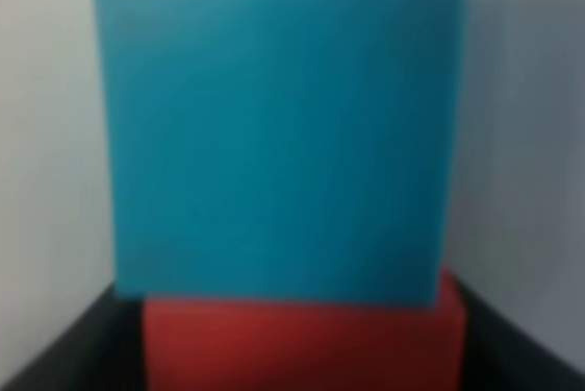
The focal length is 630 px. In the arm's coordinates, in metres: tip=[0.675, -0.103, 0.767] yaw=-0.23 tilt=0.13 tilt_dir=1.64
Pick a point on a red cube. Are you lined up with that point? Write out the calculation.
Red cube: pixel (305, 345)
Where the gripper would land: (267, 299)
Gap right in the picture ≈ 0.006 m
Gap up in the picture ≈ 0.006 m, after correcting for the viewing angle (in raw pixels, the point is below the landing spot)
Picture right, in the arm's axes = (cos(yaw), sin(yaw)) = (cos(-0.23), sin(-0.23)) = (0.974, -0.228)
Picture up, in the arm's axes = (-sin(yaw), cos(yaw)) = (0.228, 0.974)
Move = gap right * picture right + gap up * picture up = 0.006 * (0.974, -0.228) + 0.006 * (0.228, 0.974) = (0.007, 0.004) m
Target = tip + move = (0.675, -0.103) + (0.007, 0.004) = (0.682, -0.099) m
Distance to move = sqrt(0.007^2 + 0.004^2) = 0.008 m
Lined up (within 0.02 m)? 0.008 < 0.02, so yes
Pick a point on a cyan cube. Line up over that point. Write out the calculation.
Cyan cube: pixel (278, 130)
Where the gripper would land: (267, 299)
Gap right in the picture ≈ 0.000 m
Gap up in the picture ≈ 0.040 m
Picture right, in the arm's axes = (cos(yaw), sin(yaw)) = (cos(-0.23), sin(-0.23)) = (0.974, -0.228)
Picture up, in the arm's axes = (-sin(yaw), cos(yaw)) = (0.228, 0.974)
Move = gap right * picture right + gap up * picture up = 0.000 * (0.974, -0.228) + 0.040 * (0.228, 0.974) = (0.009, 0.039) m
Target = tip + move = (0.675, -0.103) + (0.009, 0.039) = (0.684, -0.064) m
Distance to move = sqrt(0.009^2 + 0.039^2) = 0.040 m
Lined up before moving (within 0.02 m)? 0.040 >= 0.02, so no
